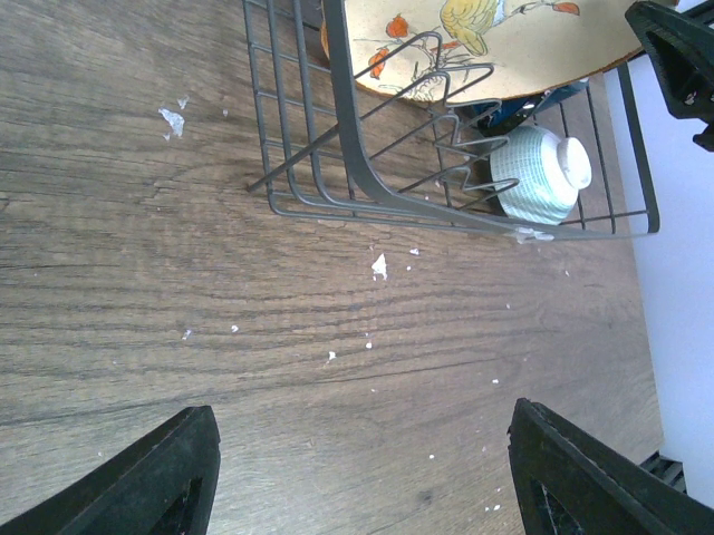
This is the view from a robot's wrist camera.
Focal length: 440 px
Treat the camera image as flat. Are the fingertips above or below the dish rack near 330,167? The fingertips appear below the dish rack near 330,167 in the camera image.
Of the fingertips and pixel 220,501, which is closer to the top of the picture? The fingertips are closer to the top edge than pixel 220,501.
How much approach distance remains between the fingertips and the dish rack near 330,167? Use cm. That'd be 23.4 cm.
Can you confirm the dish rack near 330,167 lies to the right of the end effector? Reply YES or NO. NO.
